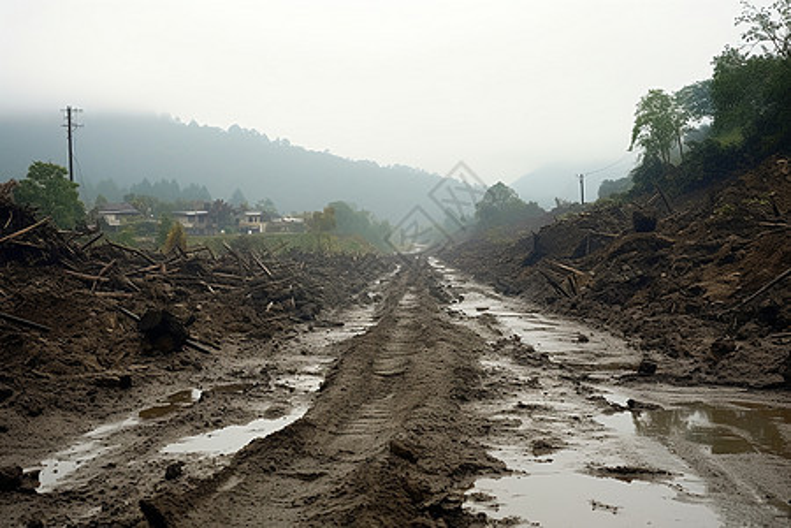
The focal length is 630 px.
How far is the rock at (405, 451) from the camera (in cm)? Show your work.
Edges: (388, 443), (419, 456)
Actual size ≈ 31.3 cm
Size in the image = √((419 - 388)² + (456 - 443)²) = 34 px
Distance from the camera = focal length · actual size / size in the image = 630 · 31.3 / 34 = 580.0 cm
